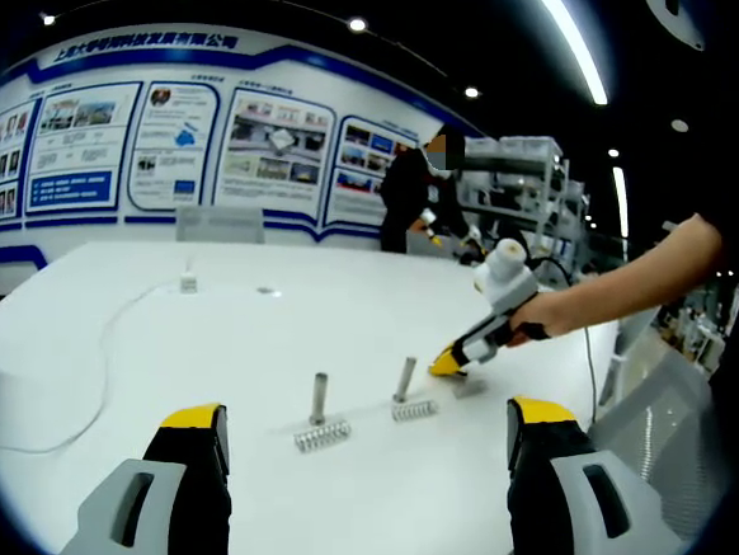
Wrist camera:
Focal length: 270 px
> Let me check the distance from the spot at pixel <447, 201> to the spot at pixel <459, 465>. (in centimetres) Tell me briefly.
About 164cm.
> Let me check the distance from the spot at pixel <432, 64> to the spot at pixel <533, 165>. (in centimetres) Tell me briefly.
About 167cm.
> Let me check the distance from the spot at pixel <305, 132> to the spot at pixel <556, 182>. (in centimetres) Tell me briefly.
About 252cm.
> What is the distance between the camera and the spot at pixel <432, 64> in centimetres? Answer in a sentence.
It's about 235cm away.
